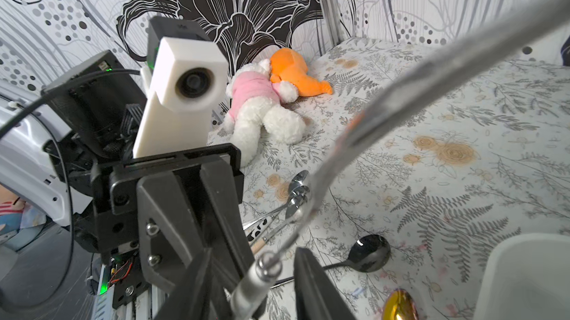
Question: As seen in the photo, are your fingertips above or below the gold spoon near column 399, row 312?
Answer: above

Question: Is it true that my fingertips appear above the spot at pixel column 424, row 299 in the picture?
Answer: yes

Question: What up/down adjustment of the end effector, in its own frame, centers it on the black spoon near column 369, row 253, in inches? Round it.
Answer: down: 6 in

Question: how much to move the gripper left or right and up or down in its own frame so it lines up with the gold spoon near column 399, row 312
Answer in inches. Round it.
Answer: right: 6 in, down: 7 in

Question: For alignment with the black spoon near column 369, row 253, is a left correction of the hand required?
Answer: no

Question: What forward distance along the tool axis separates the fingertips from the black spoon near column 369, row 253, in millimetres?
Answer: 128 mm

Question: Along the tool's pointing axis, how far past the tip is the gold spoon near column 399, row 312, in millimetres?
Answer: 70 mm

